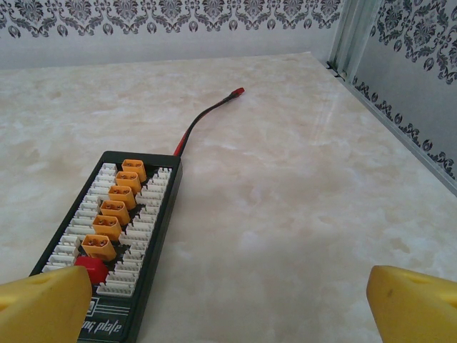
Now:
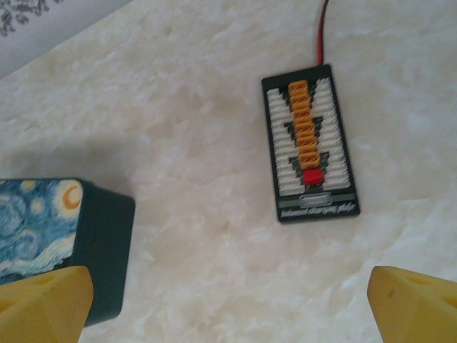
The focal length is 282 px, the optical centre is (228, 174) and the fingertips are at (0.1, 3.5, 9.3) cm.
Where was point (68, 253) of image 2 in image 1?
out of view
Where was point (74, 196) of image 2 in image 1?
out of view
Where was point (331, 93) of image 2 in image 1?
[166, 184]
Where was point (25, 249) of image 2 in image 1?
out of view
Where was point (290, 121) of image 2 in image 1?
[106, 198]
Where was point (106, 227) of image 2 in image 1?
out of view
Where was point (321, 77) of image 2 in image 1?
[165, 166]
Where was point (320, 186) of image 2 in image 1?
[97, 285]
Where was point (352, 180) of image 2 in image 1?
[141, 290]
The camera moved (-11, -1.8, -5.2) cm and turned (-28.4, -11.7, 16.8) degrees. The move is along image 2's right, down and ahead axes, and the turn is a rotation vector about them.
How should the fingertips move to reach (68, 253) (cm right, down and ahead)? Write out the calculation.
Same point in image 1: out of view, so can't triangulate
Depth by eye: about 22.5 cm
Right of the camera = (x - centre x) * depth / focal length = (68 - 228) * 22.5 / 282 = -12.8 cm
Down from the camera = (y - centre y) * depth / focal length = (253 - 174) * 22.5 / 282 = 6.3 cm
Offset = (right, down, depth) - fingertips = (-12.8, 6.3, 22.5) - (0.1, 3.5, 9.3) = (-12.9, 2.8, 13.2) cm
Between the fingers? no
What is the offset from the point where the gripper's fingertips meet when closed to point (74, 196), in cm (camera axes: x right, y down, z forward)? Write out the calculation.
Same point in image 1: out of view, so can't triangulate
Depth by eye: about 23.7 cm
Right of the camera: about -13.1 cm
Down from the camera: about 1.9 cm
Offset = (right, down, depth) - fingertips = (-13.1, 1.9, 23.7) - (0.1, 3.5, 9.3) = (-13.2, -1.6, 14.4) cm
Between the fingers? no
